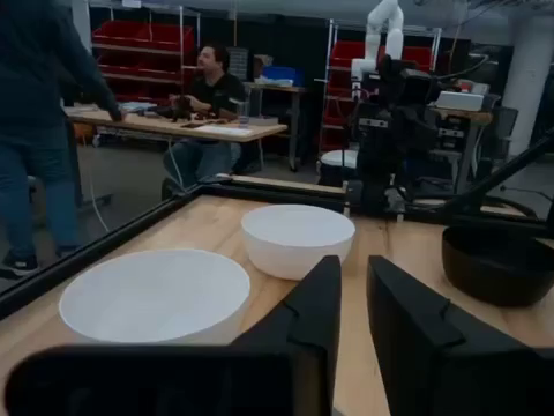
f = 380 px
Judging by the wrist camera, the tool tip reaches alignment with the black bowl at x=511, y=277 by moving down.
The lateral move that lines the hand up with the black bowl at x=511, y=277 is 22 cm to the right.
